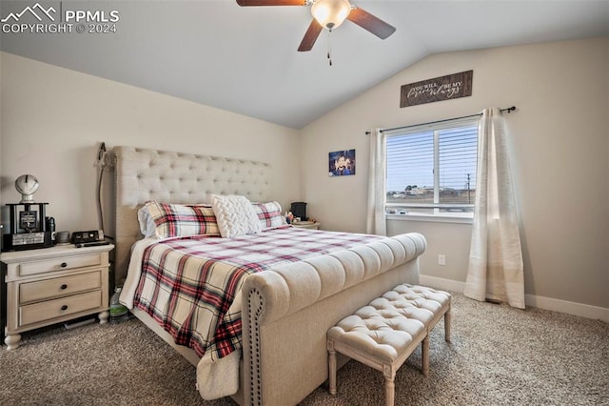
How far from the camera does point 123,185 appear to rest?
2.54 metres

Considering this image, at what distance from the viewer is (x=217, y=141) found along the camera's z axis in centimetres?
343

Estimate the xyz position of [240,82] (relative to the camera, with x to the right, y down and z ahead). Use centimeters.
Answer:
(-71, -134, 301)

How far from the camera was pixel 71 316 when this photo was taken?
212 cm

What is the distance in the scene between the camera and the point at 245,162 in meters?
3.64

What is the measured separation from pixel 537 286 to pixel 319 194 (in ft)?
9.05

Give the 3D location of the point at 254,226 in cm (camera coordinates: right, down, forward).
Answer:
(-53, 25, 284)

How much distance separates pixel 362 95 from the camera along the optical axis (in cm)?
375

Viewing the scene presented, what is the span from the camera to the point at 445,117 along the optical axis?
310 centimetres

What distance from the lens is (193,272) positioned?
1.60 metres

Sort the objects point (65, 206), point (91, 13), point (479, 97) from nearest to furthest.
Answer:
1. point (91, 13)
2. point (65, 206)
3. point (479, 97)

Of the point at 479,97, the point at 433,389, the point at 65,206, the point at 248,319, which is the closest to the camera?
the point at 248,319

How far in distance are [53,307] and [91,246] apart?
0.49 metres

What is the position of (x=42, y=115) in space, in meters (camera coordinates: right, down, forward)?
(-2.21, -0.73, 2.28)

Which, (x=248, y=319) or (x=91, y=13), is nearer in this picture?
(x=248, y=319)

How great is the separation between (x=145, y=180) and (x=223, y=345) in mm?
2116

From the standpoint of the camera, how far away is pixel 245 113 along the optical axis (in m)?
3.67

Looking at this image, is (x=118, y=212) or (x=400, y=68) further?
(x=400, y=68)

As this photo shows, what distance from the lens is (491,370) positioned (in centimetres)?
166

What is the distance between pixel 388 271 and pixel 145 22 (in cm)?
267

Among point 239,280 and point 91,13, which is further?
point 91,13

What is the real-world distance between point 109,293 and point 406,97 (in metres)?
3.87

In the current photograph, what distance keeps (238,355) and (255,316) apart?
0.89ft
